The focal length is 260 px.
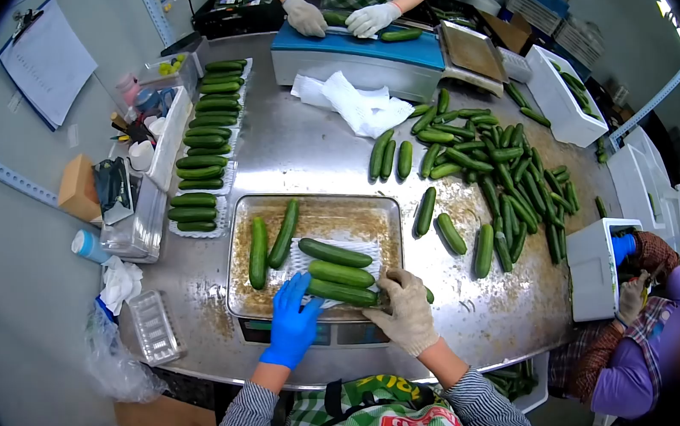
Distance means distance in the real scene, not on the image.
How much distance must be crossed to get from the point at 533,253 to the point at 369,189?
542mm

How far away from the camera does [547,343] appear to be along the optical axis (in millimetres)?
532

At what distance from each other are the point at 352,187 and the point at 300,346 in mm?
412

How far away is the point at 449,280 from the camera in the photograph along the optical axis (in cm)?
58.4

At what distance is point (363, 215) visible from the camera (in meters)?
0.517

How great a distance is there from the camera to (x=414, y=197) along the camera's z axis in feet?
2.165

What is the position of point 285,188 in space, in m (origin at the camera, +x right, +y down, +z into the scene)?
(-0.136, -0.061, 0.646)

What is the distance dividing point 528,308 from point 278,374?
673 millimetres

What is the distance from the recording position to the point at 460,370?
12.78 inches

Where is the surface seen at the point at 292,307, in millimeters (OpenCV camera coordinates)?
(-75, 148, 392)

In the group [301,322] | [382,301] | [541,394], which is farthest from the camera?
[541,394]

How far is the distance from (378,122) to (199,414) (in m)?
0.953

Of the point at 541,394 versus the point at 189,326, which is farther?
the point at 541,394

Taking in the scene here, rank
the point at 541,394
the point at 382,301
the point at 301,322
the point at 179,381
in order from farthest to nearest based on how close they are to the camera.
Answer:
the point at 541,394 → the point at 179,381 → the point at 382,301 → the point at 301,322

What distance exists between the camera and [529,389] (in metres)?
0.660

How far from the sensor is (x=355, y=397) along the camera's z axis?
1.264 feet

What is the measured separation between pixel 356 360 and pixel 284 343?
21.8 cm

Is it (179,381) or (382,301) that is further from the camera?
(179,381)

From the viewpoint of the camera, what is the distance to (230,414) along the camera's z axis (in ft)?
0.949

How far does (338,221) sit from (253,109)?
1.637 ft

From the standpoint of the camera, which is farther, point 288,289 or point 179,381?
point 179,381

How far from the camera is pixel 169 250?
0.586 m

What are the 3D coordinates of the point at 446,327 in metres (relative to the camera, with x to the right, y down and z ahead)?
(0.254, 0.272, 0.546)
